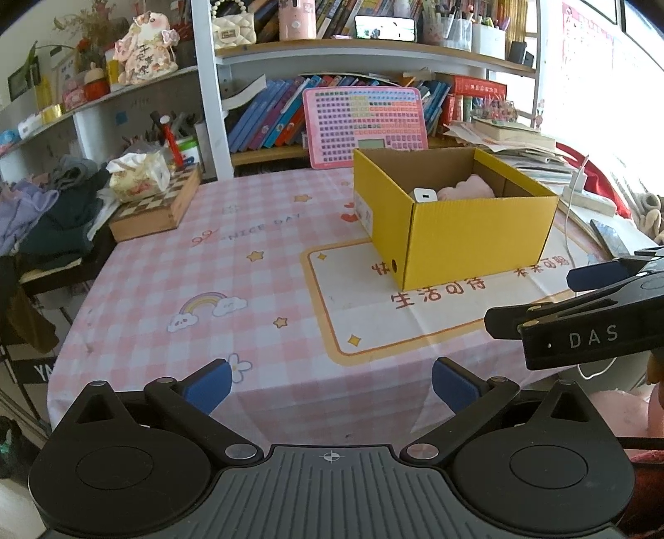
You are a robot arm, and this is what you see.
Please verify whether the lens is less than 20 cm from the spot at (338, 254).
No.
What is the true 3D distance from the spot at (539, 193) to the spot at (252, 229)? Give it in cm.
~46.6 cm.
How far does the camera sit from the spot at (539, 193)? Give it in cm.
~36.9 cm.
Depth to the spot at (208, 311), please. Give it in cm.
~36.1 cm.
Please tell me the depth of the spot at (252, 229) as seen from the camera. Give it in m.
~0.511 m.
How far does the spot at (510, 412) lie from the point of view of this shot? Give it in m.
~0.076 m.
